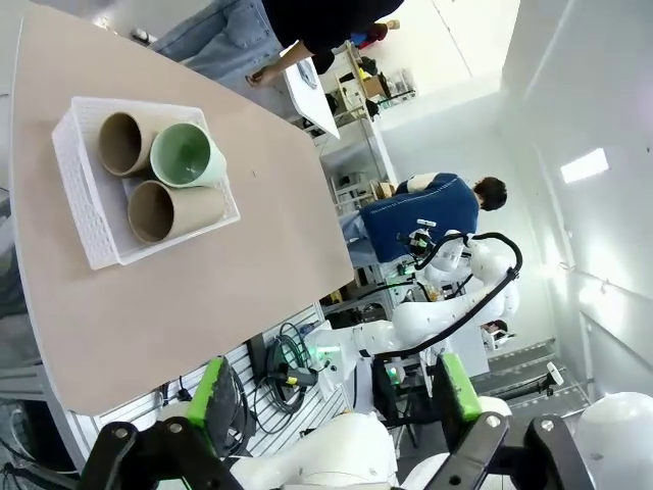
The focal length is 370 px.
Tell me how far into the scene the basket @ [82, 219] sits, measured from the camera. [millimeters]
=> 388mm
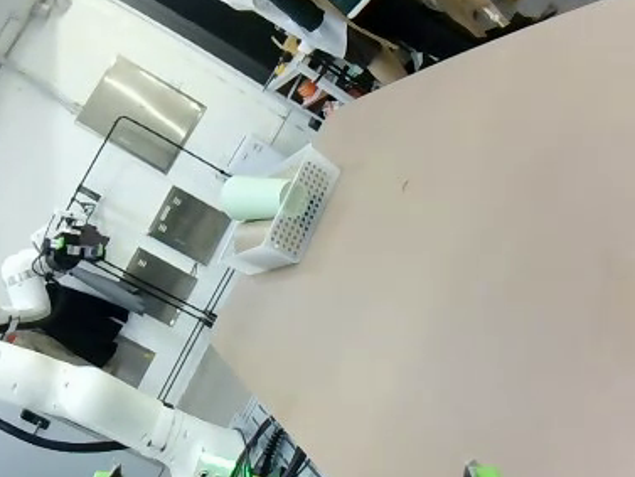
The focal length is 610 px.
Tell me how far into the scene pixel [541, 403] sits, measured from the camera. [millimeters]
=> 412mm
